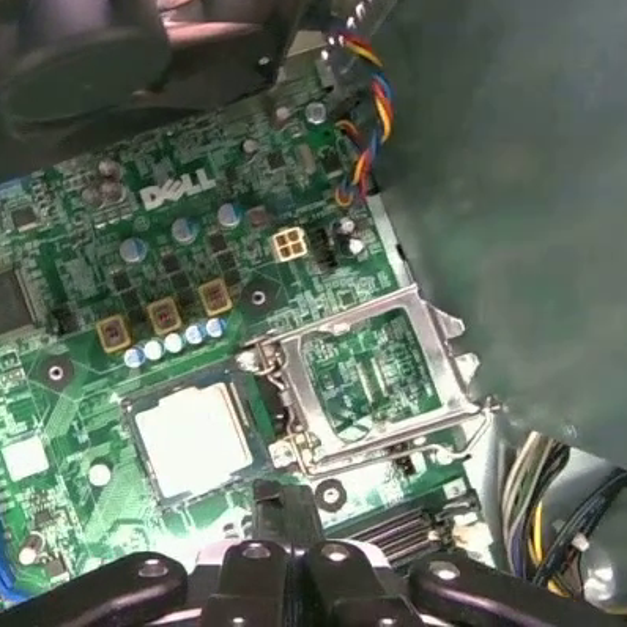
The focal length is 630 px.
The real-world width of the cpu is close to 34 mm.
The z-distance from the camera to the board is 217 mm.
